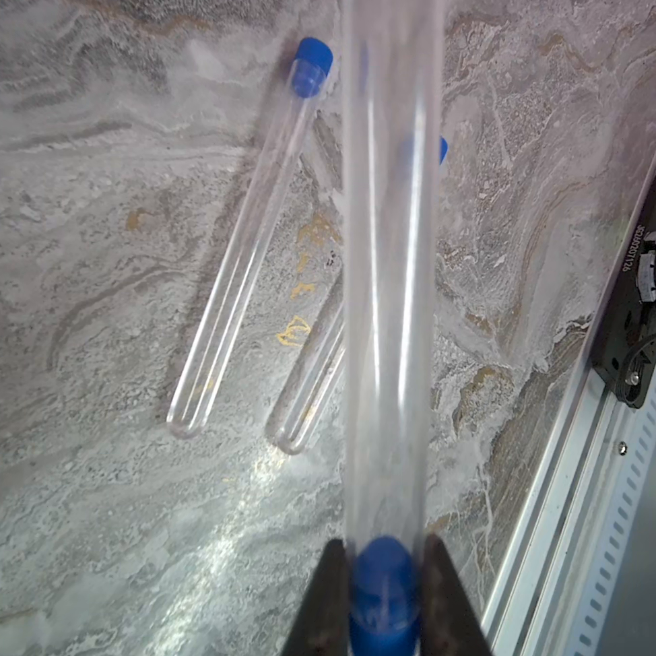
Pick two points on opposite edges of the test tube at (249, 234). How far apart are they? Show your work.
Actual size ≈ 16.2 cm
Edge pixels: (180, 436), (317, 39)
Apparent size = √((317 - 180)² + (436 - 39)²) = 420 px
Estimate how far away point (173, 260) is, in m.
0.174
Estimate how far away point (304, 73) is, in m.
0.192
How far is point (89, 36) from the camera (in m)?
0.159
